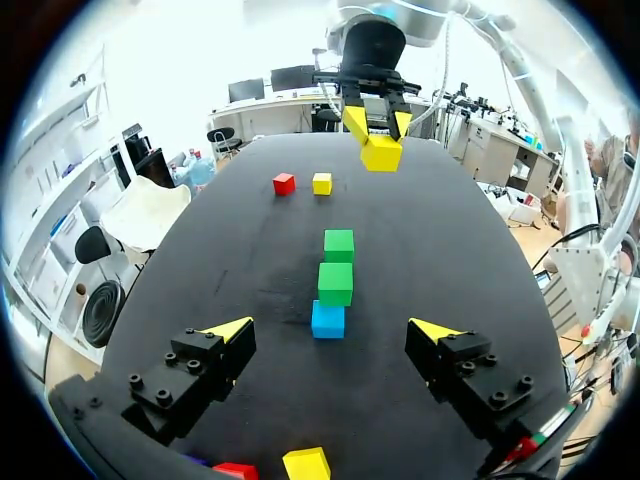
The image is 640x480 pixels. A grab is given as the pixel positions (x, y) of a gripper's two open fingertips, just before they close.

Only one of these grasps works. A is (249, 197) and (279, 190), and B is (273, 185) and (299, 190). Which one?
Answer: B

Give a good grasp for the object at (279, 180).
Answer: [[270, 191], [300, 185]]

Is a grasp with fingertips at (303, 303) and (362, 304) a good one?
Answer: Yes

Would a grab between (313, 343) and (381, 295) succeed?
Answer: No

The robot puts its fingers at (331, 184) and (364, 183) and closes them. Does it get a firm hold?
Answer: No

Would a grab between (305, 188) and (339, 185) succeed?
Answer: Yes

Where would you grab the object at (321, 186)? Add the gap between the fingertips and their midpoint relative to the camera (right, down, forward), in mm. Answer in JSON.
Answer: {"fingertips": [[308, 184], [338, 193]], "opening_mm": 66, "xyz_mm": [-13, -106, 389]}

